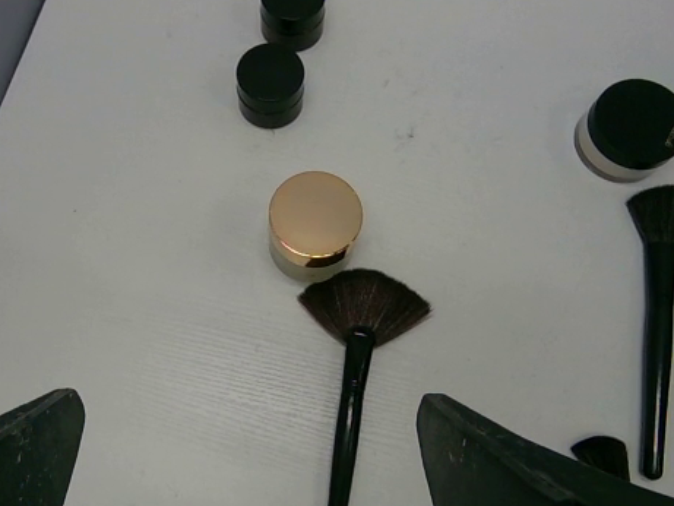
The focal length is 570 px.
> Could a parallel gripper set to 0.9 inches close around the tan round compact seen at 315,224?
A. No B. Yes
A
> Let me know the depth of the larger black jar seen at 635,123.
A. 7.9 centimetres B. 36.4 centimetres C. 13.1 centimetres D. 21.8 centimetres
B
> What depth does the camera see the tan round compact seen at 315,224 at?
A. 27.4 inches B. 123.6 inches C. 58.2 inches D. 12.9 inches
D
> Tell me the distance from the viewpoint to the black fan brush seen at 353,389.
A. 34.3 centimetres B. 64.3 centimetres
A
